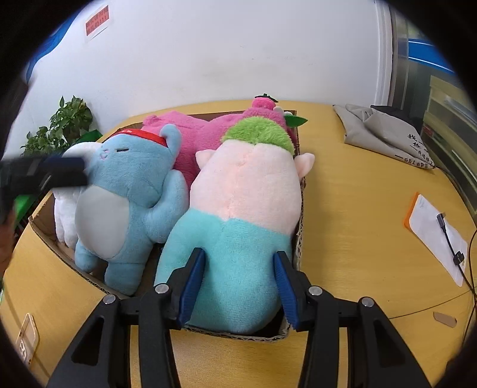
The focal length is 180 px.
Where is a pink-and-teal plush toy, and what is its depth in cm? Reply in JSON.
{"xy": [241, 209], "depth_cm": 12.3}
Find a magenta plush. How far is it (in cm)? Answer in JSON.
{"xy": [194, 134], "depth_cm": 22.6}
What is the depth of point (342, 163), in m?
0.32
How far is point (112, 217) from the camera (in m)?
0.16
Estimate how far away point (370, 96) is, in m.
0.54
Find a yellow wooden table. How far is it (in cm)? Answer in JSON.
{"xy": [358, 209], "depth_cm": 24.1}
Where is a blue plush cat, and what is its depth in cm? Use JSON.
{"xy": [128, 203], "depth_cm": 16.9}
